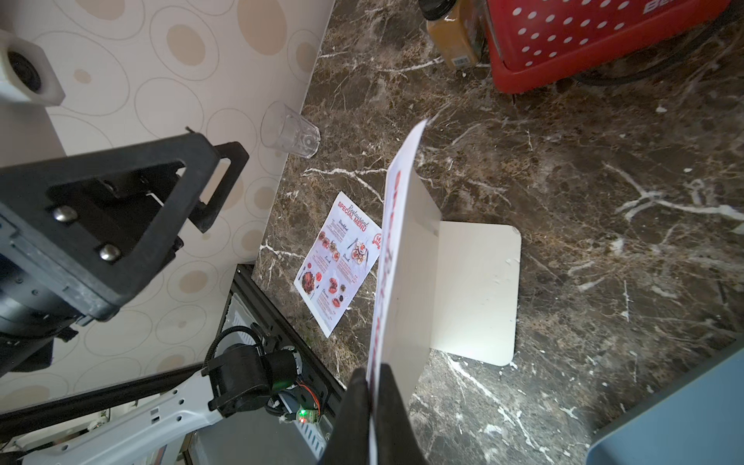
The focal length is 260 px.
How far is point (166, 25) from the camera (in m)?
0.441
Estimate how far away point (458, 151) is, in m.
0.353
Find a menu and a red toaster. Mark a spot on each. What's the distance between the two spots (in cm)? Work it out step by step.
Menu: at (345, 252), depth ≈ 46.0 cm
Red toaster: at (551, 39), depth ≈ 23.9 cm
Offset in the image plane ≈ 29.1 cm
Depth offset = 46.0 - 23.9 = 22.1 cm
Distance = sqrt(offset in the image plane^2 + depth offset^2) = sqrt(29.1^2 + 22.1^2) = 36.5 cm
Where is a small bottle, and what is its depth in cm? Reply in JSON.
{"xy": [453, 18], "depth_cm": 28.3}
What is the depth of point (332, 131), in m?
0.516
